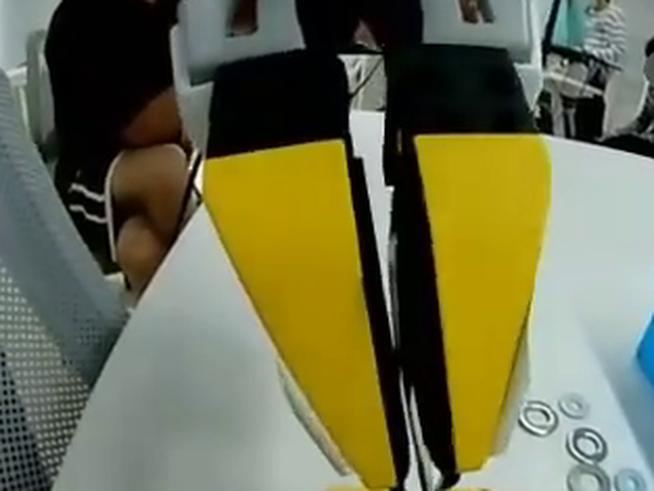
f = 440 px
Which one is more in the foreground, the spot at column 563, row 126 or the spot at column 441, row 28? That's the spot at column 441, row 28.
From this vantage point, how far off is the spot at column 289, row 283? Its depth is about 2.2 inches.
Depth of the spot at column 632, row 218 from the viewer? Depth: 14.6 inches.
Find the distance between the spot at column 268, row 241 and the camera. Roughly 2.3 inches.
